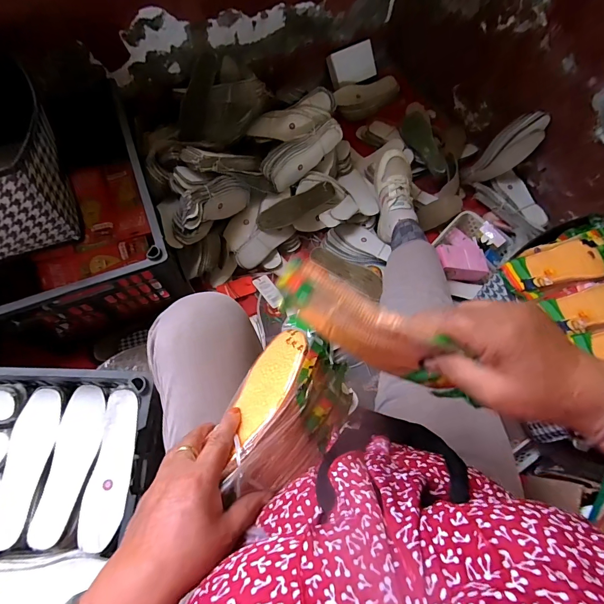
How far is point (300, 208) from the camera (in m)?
0.88
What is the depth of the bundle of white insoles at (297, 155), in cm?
90.9
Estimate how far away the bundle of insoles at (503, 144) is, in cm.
93.2
